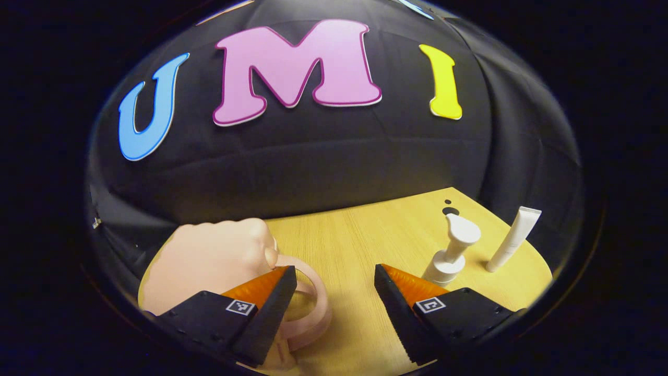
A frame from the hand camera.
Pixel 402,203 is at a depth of 50.0 cm.
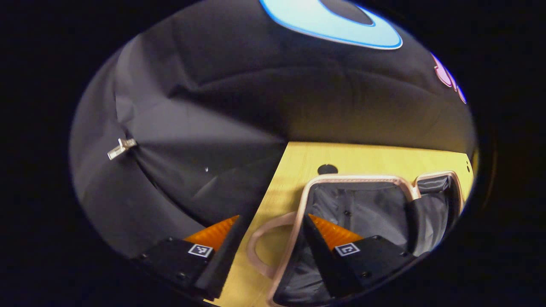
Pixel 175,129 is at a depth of 29.3 cm.
